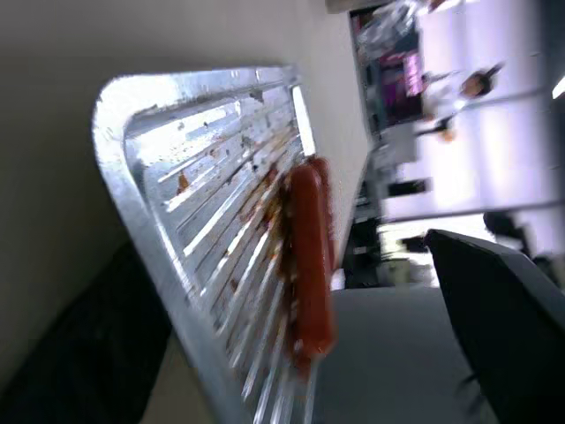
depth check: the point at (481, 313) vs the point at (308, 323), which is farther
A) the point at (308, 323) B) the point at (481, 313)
A
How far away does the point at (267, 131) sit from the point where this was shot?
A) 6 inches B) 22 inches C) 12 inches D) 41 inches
A
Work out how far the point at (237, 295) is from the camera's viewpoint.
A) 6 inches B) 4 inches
B
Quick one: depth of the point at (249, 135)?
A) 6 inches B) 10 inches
A
